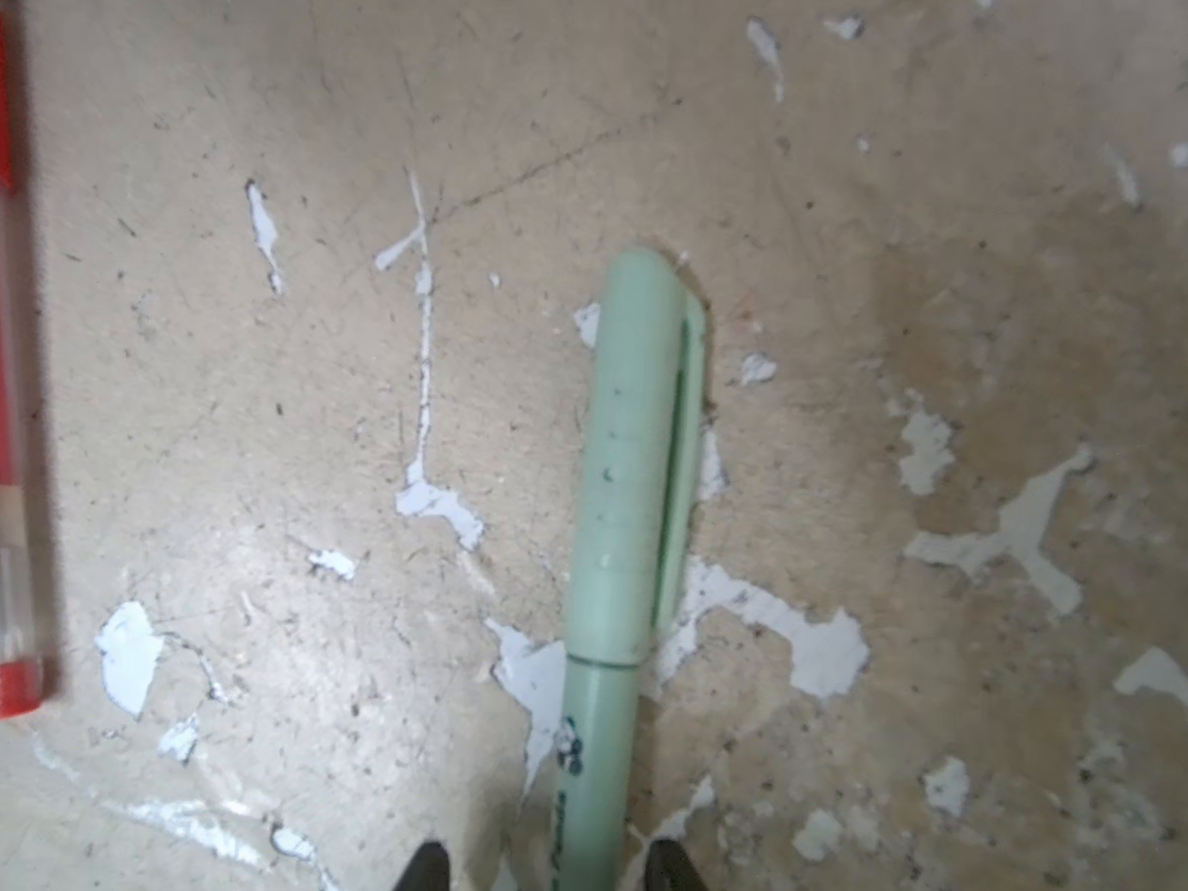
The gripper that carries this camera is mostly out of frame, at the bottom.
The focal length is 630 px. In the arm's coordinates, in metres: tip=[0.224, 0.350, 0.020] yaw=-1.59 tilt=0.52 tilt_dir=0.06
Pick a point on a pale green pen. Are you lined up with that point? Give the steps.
Pale green pen: at (640, 456)
Going straight down, the gripper lands at: (544, 880)
Gap right in the image ~ 0.014 m
Gap up in the image ~ 0.060 m
Image right, in the arm's axes = (cos(yaw), sin(yaw)) = (cos(-1.59), sin(-1.59)) = (-0.019, -1.000)
Image up, in the arm's axes = (-sin(yaw), cos(yaw)) = (1.000, -0.019)
Move = gap right * image right + gap up * image up = 0.014 * (-0.019, -1.000) + 0.060 * (1.000, -0.019) = (0.060, -0.015) m
Goal = tip + move = (0.224, 0.350) + (0.060, -0.015) = (0.284, 0.335) m
Length of the move = sqrt(0.060**2 + (-0.015)**2) = 0.062 m
Lined up (within 0.02 m)? 0.062 >= 0.02, so no
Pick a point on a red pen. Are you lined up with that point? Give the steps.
Red pen: at (3, 541)
Going straight down, the gripper lands at: (544, 880)
Gap right in the image ~ -0.090 m
Gap up in the image ~ 0.047 m
Image right, in the arm's axes = (cos(yaw), sin(yaw)) = (cos(-1.59), sin(-1.59)) = (-0.019, -1.000)
Image up, in the arm's axes = (-sin(yaw), cos(yaw)) = (1.000, -0.019)
Move = gap right * image right + gap up * image up = -0.090 * (-0.019, -1.000) + 0.047 * (1.000, -0.019) = (0.049, 0.089) m
Goal = tip + move = (0.224, 0.350) + (0.049, 0.089) = (0.273, 0.439) m
Length of the move = sqrt(0.049**2 + 0.089**2) = 0.102 m
Lined up (within 0.02 m)? 0.102 >= 0.02, so no
